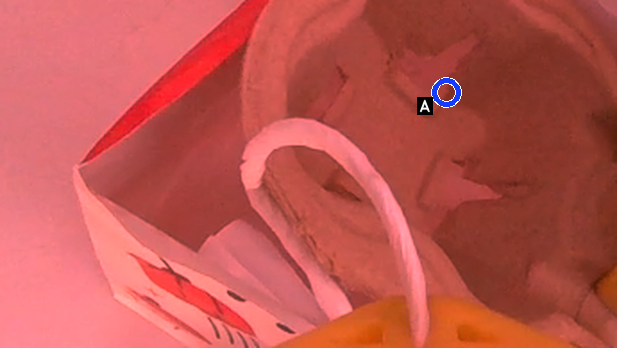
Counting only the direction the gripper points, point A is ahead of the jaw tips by 12.1 cm.
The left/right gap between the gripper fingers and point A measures 0.8 cm right.
